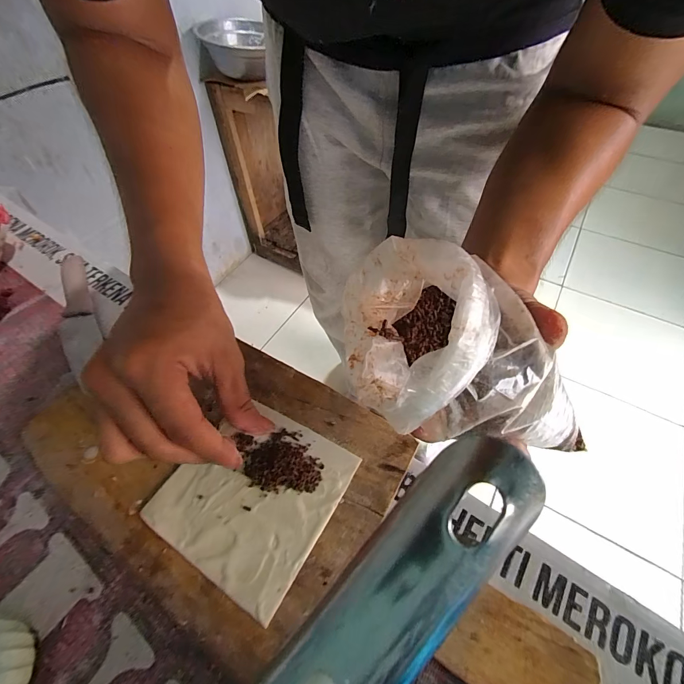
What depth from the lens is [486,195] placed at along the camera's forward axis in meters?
0.295

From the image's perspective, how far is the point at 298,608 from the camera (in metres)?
0.181

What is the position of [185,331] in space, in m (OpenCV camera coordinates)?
(-0.089, -0.006, 0.191)

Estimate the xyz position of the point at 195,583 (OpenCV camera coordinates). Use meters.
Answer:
(-0.082, 0.136, 0.188)

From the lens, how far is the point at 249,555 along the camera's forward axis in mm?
196

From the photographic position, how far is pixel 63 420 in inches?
9.94

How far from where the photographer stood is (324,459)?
23.2 centimetres

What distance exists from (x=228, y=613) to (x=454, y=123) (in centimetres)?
48.2

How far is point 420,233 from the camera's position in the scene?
1.570 ft

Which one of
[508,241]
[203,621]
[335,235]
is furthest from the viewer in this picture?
[335,235]

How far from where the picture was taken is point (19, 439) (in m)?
0.252

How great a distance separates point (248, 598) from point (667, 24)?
0.410m

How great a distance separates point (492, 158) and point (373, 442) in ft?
1.171

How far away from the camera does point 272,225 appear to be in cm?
132.1

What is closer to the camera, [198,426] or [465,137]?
[198,426]

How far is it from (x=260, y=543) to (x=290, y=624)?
43 millimetres

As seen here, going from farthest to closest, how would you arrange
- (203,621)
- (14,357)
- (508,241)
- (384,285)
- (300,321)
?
(300,321)
(14,357)
(508,241)
(203,621)
(384,285)

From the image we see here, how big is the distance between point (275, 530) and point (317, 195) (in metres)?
0.450

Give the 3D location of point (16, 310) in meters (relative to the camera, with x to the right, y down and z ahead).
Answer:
(-0.329, -0.032, 0.338)

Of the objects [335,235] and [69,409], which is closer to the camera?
[69,409]

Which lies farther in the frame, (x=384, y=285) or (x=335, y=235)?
(x=335, y=235)

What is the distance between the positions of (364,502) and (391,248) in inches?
6.46

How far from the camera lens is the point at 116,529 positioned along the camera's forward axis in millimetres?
208
